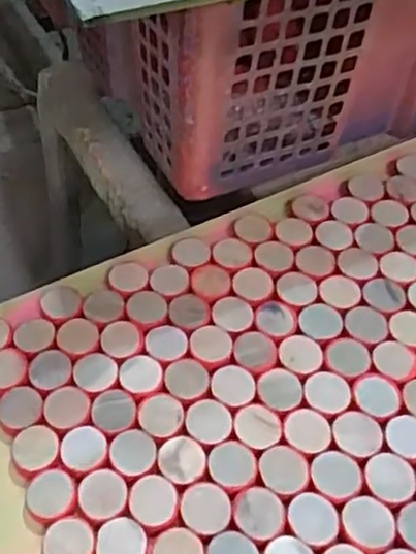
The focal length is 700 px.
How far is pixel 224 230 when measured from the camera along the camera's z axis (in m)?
0.419

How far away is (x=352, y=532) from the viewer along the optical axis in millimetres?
316

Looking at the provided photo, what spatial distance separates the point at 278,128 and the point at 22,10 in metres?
1.197

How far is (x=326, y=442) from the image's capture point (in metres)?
0.339

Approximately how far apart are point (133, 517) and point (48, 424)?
2.33 inches

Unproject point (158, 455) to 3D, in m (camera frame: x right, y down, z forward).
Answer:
(-0.023, 0.081, 0.331)

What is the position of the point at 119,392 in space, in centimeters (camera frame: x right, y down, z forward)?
(-4.4, 5.6, 34.7)

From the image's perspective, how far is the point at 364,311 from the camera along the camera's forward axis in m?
0.383

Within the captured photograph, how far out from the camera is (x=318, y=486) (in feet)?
1.072

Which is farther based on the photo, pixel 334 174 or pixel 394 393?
pixel 334 174

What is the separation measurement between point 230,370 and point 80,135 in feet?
0.795

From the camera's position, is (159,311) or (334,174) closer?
(159,311)

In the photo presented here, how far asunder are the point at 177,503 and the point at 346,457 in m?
0.079

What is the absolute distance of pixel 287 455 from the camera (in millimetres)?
334

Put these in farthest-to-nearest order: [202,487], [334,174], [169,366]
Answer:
1. [334,174]
2. [169,366]
3. [202,487]

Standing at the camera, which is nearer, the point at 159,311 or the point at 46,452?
the point at 46,452

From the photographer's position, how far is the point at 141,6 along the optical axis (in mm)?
256

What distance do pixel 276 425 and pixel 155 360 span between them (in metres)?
0.066

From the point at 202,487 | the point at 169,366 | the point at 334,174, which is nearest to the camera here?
the point at 202,487

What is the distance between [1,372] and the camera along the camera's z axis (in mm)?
354

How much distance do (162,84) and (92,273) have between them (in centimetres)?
11.6

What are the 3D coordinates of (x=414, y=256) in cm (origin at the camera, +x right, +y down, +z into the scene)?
(11.4, -1.2, 40.7)

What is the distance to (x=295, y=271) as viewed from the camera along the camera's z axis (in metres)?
0.398
